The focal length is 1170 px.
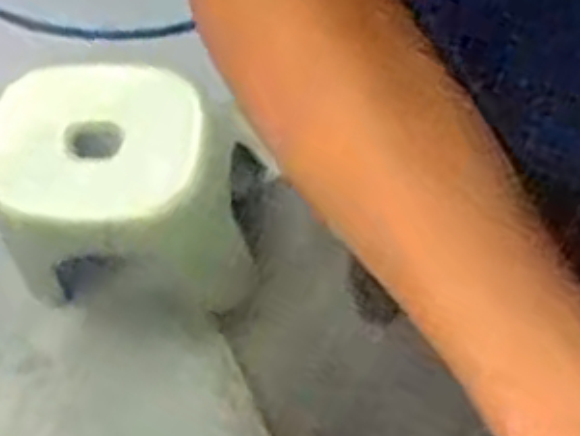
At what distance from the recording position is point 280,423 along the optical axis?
5.166 feet

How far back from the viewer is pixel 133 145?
4.732ft

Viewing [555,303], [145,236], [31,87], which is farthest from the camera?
[145,236]

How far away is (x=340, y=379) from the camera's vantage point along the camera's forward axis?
5.253ft

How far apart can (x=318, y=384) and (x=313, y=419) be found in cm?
4.9

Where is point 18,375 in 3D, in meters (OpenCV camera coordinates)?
(-0.371, 0.214, 1.622)

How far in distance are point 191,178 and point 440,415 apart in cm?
46.3

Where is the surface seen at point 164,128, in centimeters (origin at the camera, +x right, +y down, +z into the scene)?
(-15.4, -11.1, 144.2)

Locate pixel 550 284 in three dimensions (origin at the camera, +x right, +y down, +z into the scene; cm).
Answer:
(9.9, 2.5, 44.4)

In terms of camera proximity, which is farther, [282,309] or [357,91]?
[282,309]

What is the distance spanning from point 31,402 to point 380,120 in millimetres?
1245

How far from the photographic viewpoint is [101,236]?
151.8 cm

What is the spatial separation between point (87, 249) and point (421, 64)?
1.13 m

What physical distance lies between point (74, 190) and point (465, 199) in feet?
3.42

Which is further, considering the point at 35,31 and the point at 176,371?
the point at 35,31

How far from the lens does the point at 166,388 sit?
157.7 cm

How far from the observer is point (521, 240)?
0.45m

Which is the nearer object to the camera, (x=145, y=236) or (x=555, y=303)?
(x=555, y=303)

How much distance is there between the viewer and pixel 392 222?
45.1cm

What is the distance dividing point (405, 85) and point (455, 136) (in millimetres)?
28

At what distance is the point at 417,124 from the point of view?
1.482ft

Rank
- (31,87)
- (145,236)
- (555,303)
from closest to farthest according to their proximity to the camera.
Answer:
(555,303)
(31,87)
(145,236)

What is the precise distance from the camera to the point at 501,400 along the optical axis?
1.415 ft
